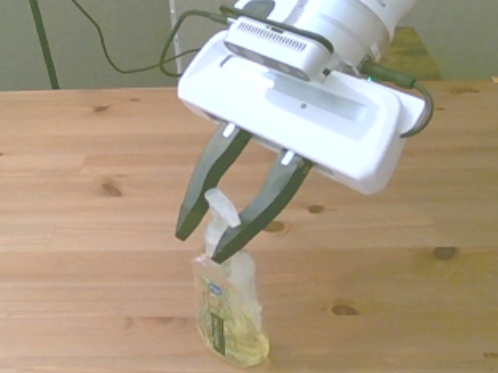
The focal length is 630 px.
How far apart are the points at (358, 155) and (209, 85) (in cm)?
15.0
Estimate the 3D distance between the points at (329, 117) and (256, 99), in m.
0.066
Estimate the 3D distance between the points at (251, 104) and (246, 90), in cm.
1.5
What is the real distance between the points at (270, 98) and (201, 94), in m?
0.064
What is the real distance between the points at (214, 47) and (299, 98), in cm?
9.9
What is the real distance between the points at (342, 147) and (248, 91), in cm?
9.9
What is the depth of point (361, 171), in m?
0.442
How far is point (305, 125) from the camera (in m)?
0.476
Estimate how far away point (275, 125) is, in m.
0.487
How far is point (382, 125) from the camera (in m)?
0.450
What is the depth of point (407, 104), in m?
0.466
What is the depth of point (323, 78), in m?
0.488
